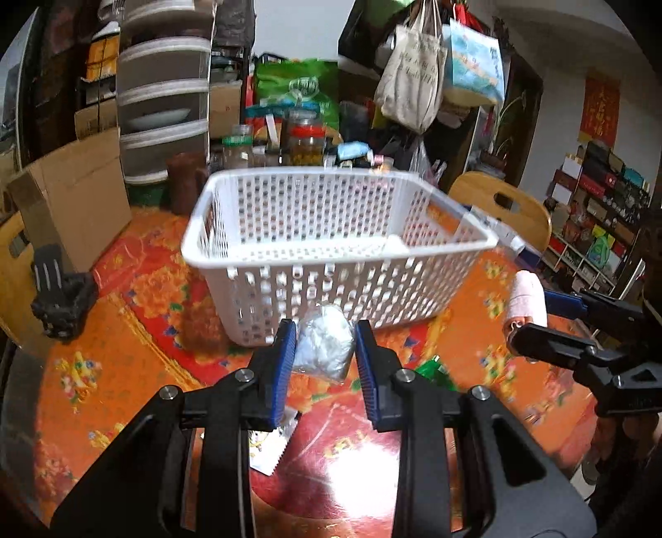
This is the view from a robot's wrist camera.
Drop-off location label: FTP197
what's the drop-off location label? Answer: The drop-off location label is FTP197.
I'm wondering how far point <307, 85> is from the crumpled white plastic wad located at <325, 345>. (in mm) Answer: 1310
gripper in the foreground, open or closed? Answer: It's partly open, with a crumpled whitish item between the fingertips.
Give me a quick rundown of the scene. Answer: A cluttered table with an orange and red floral cover has a white perforated plastic basket on it, with jars, a cardboard box and stacked drawers behind. A black gripper in the foreground has a shiny, crumpled whitish item between its blue-tipped fingers. Another black gripper is at the right by a pale pink and white object, with chairs and loaded shelves in the background.
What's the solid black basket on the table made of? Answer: The basket is actually white with perforated sides, and it looks like plastic.
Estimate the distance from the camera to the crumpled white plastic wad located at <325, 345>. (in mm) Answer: 125
